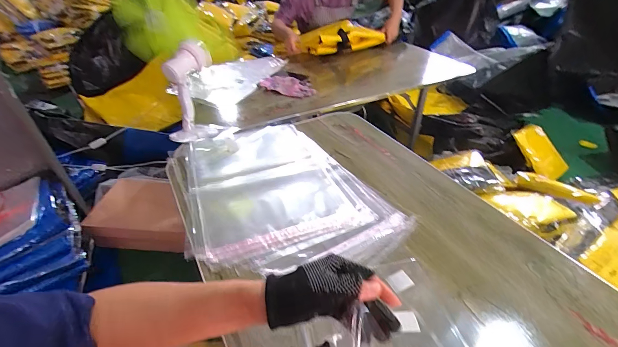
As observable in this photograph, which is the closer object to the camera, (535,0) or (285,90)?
(285,90)

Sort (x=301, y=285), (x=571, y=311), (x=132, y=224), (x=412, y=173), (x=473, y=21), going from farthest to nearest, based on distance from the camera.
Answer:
(x=473, y=21) → (x=132, y=224) → (x=412, y=173) → (x=571, y=311) → (x=301, y=285)

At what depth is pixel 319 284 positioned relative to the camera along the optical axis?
0.980 ft

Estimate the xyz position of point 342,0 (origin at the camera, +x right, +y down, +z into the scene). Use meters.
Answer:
(0.170, -0.889, 1.561)

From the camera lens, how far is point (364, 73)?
1.438 m

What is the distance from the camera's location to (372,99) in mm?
1100

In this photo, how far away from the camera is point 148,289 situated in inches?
13.15

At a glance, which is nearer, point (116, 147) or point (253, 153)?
point (253, 153)

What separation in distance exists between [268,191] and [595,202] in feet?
3.868

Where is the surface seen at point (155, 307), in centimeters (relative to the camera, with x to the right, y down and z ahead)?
(-16.6, 14.5, 32.5)

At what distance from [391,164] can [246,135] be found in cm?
41.9

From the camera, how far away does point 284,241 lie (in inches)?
23.03

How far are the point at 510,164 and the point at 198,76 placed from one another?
144.1 centimetres

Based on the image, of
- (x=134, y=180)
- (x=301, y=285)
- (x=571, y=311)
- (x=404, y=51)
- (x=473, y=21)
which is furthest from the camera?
(x=473, y=21)

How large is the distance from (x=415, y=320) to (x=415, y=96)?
1.136 metres

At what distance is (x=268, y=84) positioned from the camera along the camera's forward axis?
1189 mm

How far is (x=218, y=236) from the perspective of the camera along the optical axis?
635 millimetres

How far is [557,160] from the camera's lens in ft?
4.433

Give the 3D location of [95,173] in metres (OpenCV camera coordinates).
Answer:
(-0.940, -0.002, 1.321)

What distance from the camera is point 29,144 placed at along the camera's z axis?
102.3 centimetres

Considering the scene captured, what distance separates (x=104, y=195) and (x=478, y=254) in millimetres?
1295

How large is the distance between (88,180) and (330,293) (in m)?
1.442
